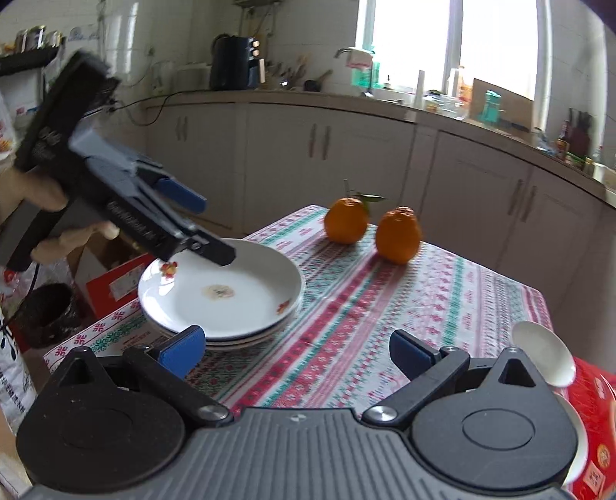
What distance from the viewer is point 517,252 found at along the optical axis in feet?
2.87

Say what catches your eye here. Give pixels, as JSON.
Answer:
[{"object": "dark bin", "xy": [46, 312]}]

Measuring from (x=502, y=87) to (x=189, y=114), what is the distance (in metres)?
1.66

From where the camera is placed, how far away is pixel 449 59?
108.7cm

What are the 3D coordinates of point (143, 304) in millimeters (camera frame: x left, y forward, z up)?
(152, 250, -39)

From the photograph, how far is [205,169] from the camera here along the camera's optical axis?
145.6 cm

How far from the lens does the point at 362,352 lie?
29.4 cm

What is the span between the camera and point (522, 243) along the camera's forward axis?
2.792ft

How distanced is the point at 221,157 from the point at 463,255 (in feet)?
4.00

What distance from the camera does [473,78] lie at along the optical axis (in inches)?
39.43

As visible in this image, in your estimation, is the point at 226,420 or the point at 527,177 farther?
the point at 527,177

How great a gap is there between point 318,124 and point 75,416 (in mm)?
1194

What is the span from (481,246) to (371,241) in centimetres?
70.9

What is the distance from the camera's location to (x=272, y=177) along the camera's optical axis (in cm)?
128.0

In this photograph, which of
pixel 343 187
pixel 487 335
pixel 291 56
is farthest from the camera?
pixel 291 56

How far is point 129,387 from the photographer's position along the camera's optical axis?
0.08 meters

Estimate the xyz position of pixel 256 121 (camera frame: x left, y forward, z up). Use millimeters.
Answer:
(194, 1183, 652)

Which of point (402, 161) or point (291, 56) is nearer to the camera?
point (402, 161)
